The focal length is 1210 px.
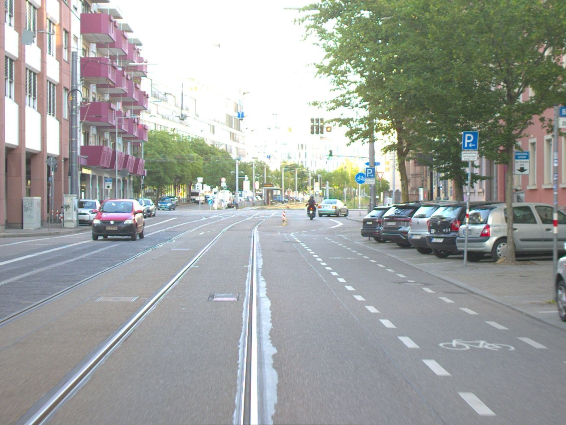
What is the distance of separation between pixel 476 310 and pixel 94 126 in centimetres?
6224

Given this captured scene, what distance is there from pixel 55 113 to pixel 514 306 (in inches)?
1884

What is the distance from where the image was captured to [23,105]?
55.0 metres

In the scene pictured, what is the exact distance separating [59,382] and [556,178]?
3671cm

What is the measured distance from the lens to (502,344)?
519 inches

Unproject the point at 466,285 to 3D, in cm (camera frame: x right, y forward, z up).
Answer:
(338, 2245, -135)

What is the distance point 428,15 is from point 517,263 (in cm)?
603

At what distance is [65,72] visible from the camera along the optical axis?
66698 millimetres

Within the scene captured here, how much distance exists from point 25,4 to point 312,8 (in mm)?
24050

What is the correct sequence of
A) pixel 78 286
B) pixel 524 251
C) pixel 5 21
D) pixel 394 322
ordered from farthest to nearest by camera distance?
1. pixel 5 21
2. pixel 524 251
3. pixel 78 286
4. pixel 394 322

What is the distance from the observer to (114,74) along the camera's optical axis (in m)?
76.3

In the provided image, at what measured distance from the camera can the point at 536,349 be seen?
1281 centimetres

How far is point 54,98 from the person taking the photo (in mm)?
62964

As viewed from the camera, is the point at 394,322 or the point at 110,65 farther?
the point at 110,65

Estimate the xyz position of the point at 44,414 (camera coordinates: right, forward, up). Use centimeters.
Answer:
(-168, 853, -141)

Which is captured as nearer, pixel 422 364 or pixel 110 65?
pixel 422 364

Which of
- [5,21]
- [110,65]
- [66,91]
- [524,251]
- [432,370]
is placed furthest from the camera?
[110,65]

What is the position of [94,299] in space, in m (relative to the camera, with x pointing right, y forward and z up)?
(-2.81, 18.09, -1.29)

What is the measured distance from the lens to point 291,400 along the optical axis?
915cm

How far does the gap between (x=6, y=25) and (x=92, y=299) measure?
119 ft

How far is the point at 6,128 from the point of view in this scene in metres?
52.1

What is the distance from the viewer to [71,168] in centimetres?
6897

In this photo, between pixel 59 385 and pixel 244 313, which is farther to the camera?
pixel 244 313
